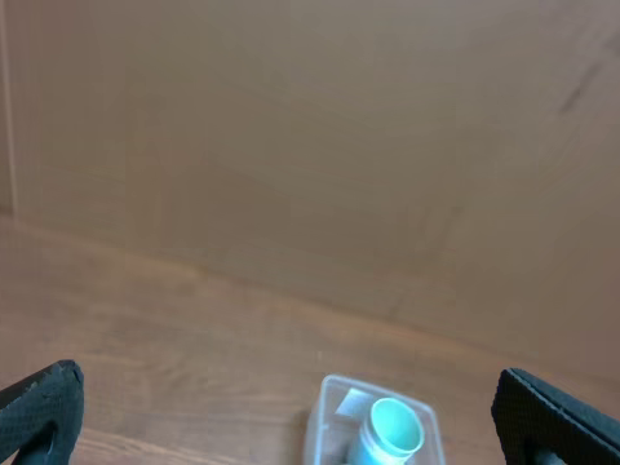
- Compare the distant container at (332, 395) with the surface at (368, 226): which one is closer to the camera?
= distant container at (332, 395)
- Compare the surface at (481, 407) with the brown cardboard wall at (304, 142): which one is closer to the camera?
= brown cardboard wall at (304, 142)
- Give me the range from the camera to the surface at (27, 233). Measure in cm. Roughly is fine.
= 77
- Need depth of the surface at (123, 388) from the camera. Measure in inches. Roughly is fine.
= 24
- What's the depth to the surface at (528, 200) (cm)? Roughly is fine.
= 77
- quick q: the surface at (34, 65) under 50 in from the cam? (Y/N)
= Y.
